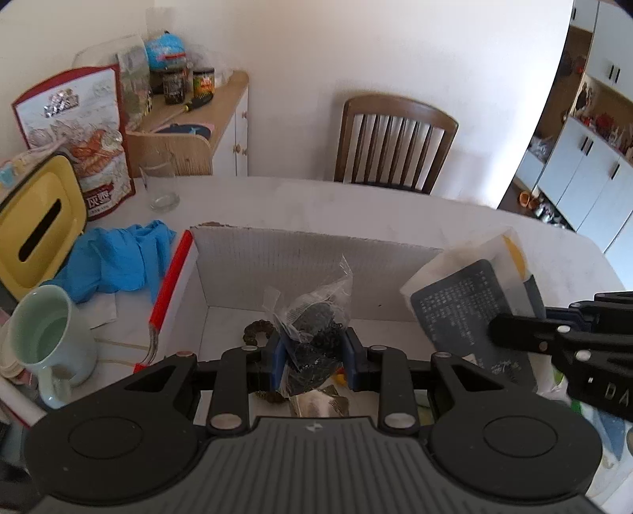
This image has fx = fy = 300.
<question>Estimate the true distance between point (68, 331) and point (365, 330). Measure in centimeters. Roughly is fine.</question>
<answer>approximately 29 cm</answer>
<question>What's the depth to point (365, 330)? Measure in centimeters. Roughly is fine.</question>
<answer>approximately 31 cm</answer>
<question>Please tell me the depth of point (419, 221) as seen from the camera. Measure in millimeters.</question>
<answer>approximately 455 mm</answer>
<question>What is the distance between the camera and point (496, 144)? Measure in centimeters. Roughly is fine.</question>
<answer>approximately 110 cm</answer>
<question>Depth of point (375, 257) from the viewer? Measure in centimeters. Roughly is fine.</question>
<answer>approximately 25 cm</answer>
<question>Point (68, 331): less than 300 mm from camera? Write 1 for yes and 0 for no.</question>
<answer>1</answer>
